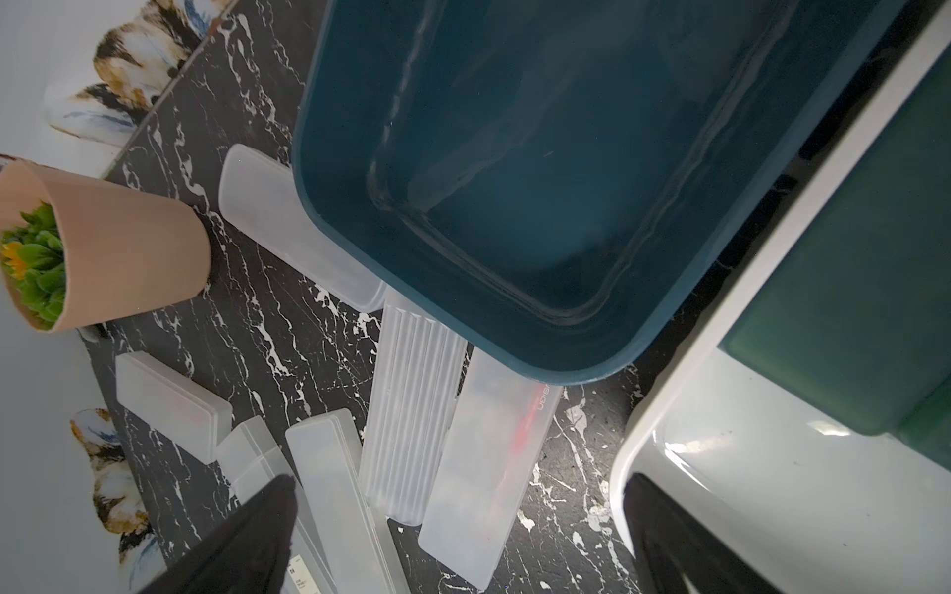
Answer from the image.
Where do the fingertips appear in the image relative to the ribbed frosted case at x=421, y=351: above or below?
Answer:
below
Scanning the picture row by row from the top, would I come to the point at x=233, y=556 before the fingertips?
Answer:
no
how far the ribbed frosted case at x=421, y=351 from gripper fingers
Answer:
0.191 m
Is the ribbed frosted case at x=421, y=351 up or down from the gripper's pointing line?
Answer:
down
